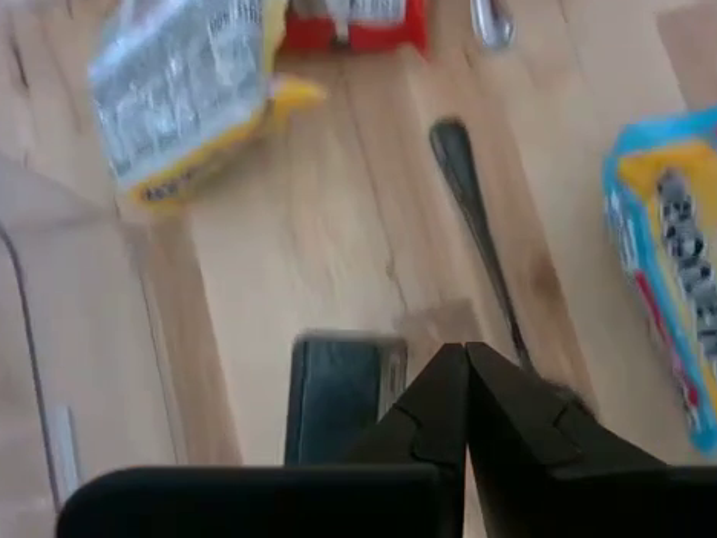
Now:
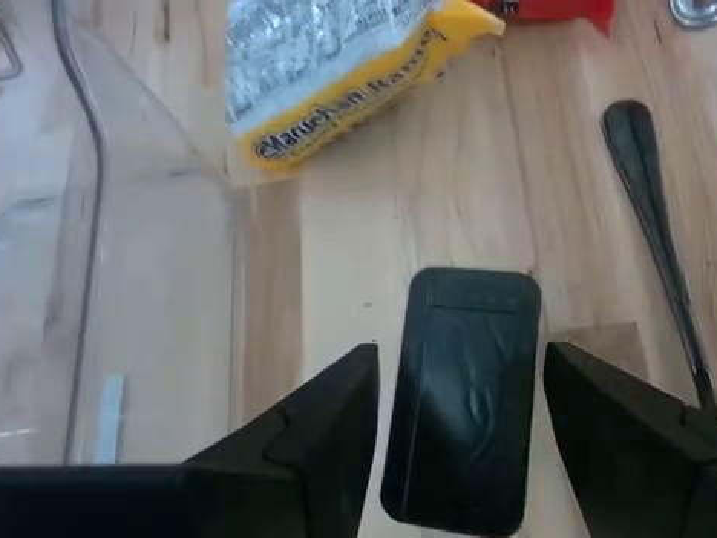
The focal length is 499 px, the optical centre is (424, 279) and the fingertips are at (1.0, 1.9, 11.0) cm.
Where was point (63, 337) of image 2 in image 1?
[0, 382]
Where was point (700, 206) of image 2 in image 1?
[508, 201]
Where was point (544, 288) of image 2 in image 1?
[400, 281]
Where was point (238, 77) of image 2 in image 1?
[112, 137]
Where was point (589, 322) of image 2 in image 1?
[436, 303]
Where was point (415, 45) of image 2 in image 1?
[260, 120]
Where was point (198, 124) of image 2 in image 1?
[82, 175]
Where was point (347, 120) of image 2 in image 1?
[218, 164]
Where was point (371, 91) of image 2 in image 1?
[232, 147]
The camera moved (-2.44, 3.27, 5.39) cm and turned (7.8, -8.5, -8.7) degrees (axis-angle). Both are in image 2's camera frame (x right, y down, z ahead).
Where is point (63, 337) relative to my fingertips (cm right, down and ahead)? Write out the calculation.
In image 1: (0, 382)
Lens distortion: small
Corrected for the turn = (0, 382) rotated by (-7.8, 8.5, 8.7) degrees = (90, 384)
Parallax in y = 384 - 337 = 47 px
Pixels from centre = 384 - 279 = 105 px
Depth = (focal length · move down - pixels from centre · move ahead) / parallax = (499 · 3.27 - 105 · 5.39) / 47 = (1631.73 - 565.95) / 47 = 1065.78 / 47 = 22.7 cm
Right of the camera ≈ -16.7 cm
Down from the camera ≈ 2.7 cm
Offset = (right, down, depth) - fingertips = (-16.7, 2.7, 22.7) - (1.0, 1.9, 11.0) = (-17.7, 0.8, 11.7) cm
If I closed now, would that point be between the fingertips? no
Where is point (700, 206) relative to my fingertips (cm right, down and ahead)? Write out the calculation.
In image 1: (508, 201)
Lens distortion: small
Corrected for the turn = (508, 201) rotated by (-7.8, 8.5, 8.7) degrees = (591, 287)
Parallax in x = 591 - 700 = -109 px
Pixels from centre = 591 - 424 = 167 px
Depth = (focal length · move right - pixels from centre · move ahead) / parallax = (499 · (-2.44) - 167 · 5.39) / (-109) = (-1217.56 - 900.13) / (-109) = -2117.69 / (-109) = 19.4 cm
Right of the camera ≈ 10.9 cm
Down from the camera ≈ -2.9 cm
Offset = (right, down, depth) - fingertips = (10.9, -2.9, 19.4) - (1.0, 1.9, 11.0) = (9.9, -4.8, 8.4) cm
If I closed now, would that point be between the fingertips? no
